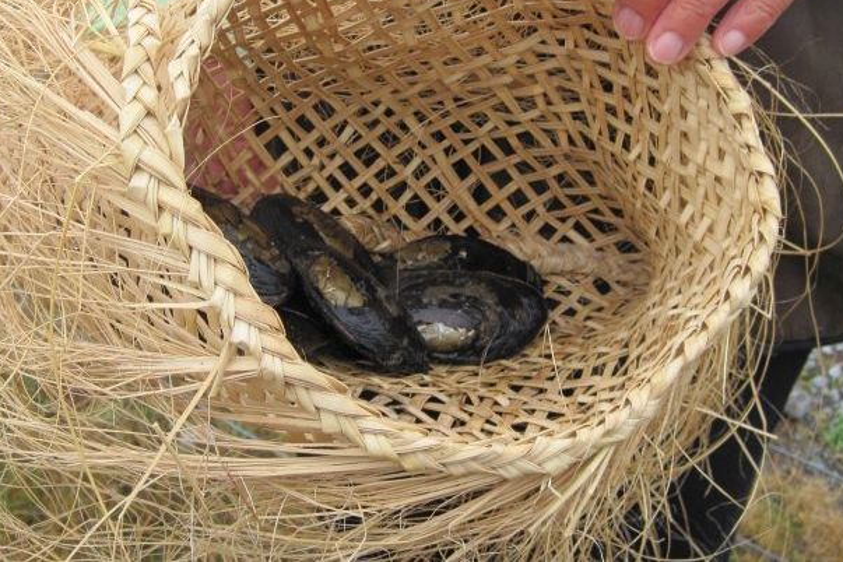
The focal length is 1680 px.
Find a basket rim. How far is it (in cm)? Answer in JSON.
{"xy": [225, 263], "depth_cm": 52.7}
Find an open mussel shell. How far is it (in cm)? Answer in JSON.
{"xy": [343, 285], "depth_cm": 69.5}
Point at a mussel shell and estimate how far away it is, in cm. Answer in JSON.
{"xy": [456, 259], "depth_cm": 74.4}
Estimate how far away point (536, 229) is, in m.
0.76
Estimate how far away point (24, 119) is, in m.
0.57
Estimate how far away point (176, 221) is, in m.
0.53
